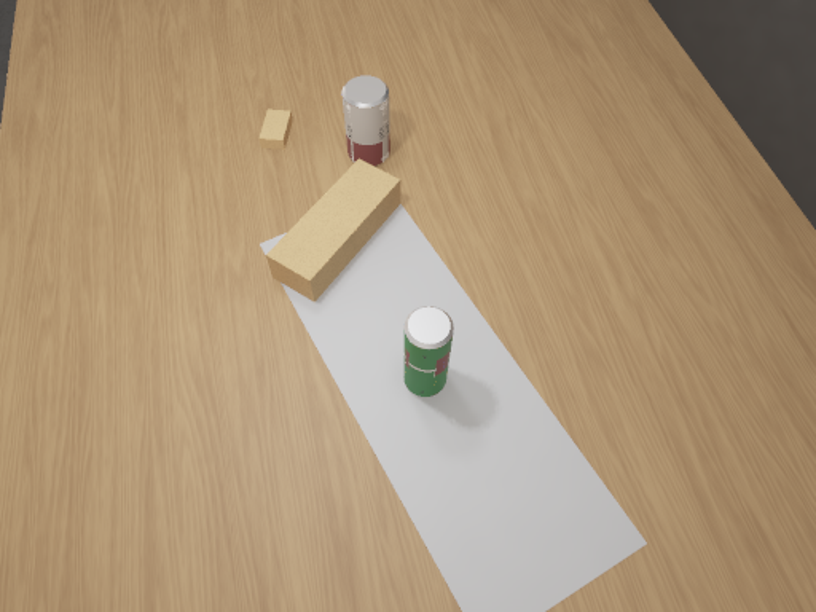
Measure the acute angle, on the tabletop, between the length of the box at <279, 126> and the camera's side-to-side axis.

approximately 85 degrees

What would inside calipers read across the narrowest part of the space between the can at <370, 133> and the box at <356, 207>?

approximately 3cm

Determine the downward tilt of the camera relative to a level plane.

approximately 58 degrees

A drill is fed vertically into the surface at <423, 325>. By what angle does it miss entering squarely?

approximately 0 degrees

